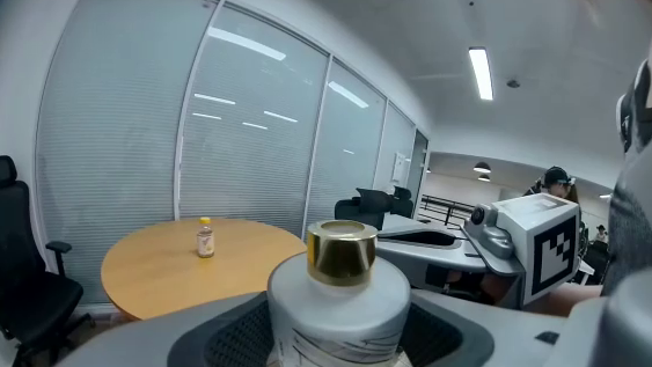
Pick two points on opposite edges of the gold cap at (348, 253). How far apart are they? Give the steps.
Actual size ≈ 2.7 cm
Opposite edges: (307, 253), (375, 253)
Size in pixels = 375 − 307 = 68 px
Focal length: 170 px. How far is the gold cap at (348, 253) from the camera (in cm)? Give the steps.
Depth = focal length × actual size ÷ size in pixels = 170 × 2.7 ÷ 68 = 6.8 cm
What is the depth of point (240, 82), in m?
0.995
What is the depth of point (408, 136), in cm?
277.6
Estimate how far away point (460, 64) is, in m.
2.060
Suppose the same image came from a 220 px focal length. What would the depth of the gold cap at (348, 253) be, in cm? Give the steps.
Depth = focal length × actual size ÷ size in pixels = 220 × 2.7 ÷ 68 = 8.7 cm
